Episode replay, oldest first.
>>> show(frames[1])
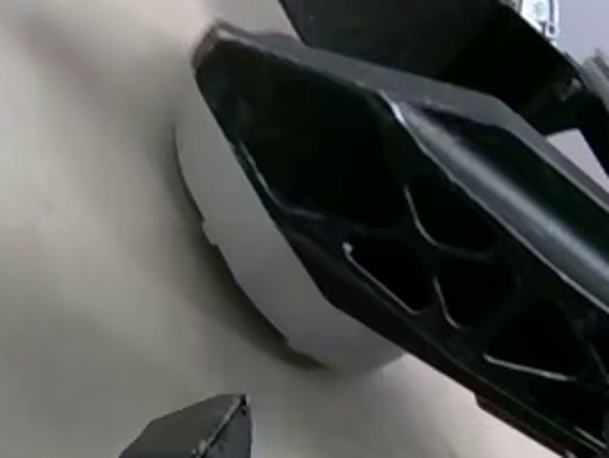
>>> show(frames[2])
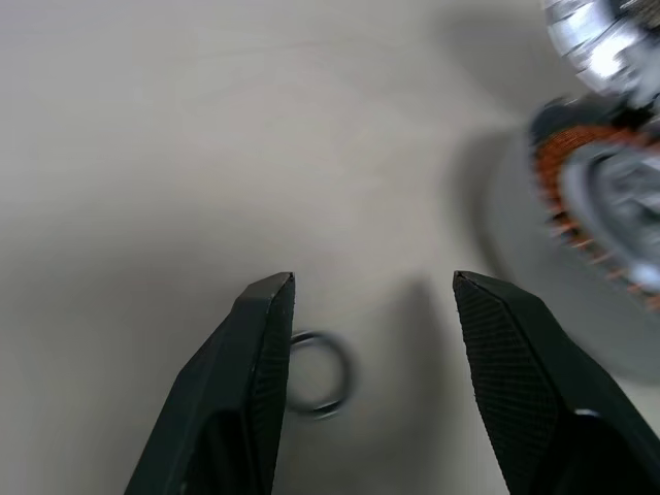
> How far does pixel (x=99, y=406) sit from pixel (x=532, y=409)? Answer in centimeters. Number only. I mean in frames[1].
8.5
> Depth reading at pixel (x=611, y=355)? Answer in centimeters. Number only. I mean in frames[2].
10.4
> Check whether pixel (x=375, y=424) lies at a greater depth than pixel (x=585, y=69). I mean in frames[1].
yes
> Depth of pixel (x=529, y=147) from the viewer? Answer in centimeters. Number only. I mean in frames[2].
11.3
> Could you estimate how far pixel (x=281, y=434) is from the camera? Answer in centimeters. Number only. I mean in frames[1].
19.7
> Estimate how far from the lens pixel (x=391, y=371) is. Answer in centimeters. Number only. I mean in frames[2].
9.9
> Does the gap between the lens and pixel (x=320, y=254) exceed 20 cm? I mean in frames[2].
no
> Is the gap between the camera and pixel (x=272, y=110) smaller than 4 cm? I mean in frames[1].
no
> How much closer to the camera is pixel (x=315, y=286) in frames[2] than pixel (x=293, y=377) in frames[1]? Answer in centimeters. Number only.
10.5
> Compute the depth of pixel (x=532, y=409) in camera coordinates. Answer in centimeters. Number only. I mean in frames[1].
10.5
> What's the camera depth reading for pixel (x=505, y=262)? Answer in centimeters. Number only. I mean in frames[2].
11.6
